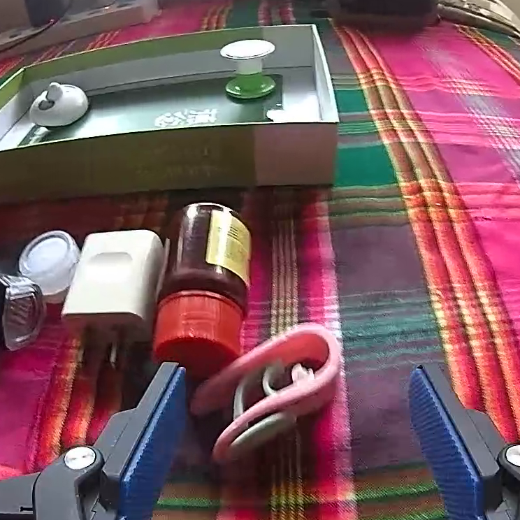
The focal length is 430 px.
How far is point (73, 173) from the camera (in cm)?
19.3
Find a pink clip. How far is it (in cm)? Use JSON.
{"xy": [277, 387], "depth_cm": 12.5}
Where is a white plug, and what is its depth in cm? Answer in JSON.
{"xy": [112, 283], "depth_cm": 14.4}
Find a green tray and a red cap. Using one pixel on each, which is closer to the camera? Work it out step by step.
Green tray: at (130, 160), depth ~ 19.0 cm
Red cap: at (198, 328), depth ~ 12.2 cm
Comparison: 12.2 < 19.0
Closer: red cap
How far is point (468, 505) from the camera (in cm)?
6.9
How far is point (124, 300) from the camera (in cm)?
13.9
